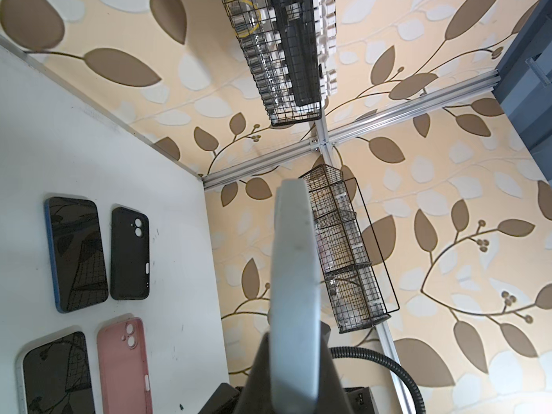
Q: How far does the pink case lie from the point of view of this shot?
A: 38.9 centimetres
Q: In the real world, how long is the phone at <74, 235>?
A: 14.7 centimetres
Q: The pink case at <124, 369> to the phone at <74, 235>, how far?
A: 19.8 centimetres
